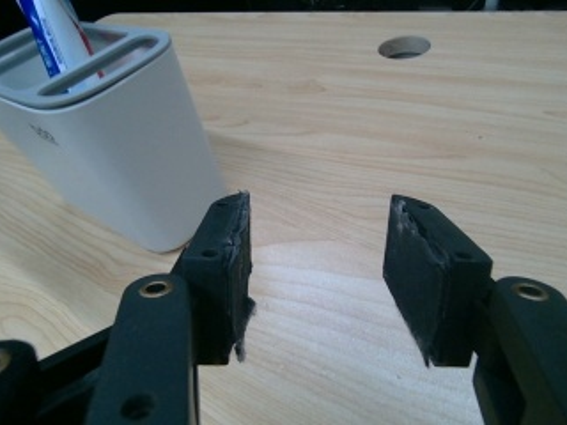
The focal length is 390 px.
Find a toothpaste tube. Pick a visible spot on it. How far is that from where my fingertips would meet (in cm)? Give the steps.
Where the fingertips would meet: pixel (318, 242), depth ≈ 11.2 cm
Toothpaste tube: pixel (61, 38), depth ≈ 20.8 cm
Forward = object depth − fingertip depth = 20.8 − 11.2 = 9.6 cm
Right of the fingertips ≈ -13.3 cm
Down from the fingertips ≈ -10.4 cm
Distance = √(forward² + right² + down²) = √(9.6² + (-13.3)² + (-10.4)²) = 19.4 cm
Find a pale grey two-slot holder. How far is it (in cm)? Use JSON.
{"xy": [101, 123], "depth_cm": 18.2}
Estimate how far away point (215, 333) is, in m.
0.079
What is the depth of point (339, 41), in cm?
41.4
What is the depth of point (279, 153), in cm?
29.8
